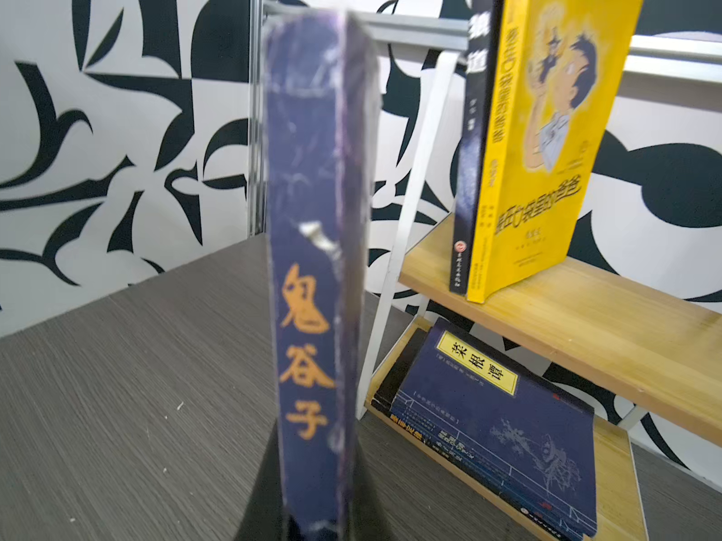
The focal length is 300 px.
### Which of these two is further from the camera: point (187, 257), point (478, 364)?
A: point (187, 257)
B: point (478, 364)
A

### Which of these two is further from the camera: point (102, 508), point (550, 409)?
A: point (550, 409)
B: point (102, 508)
A

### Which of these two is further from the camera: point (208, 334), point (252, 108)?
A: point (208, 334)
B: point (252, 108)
B

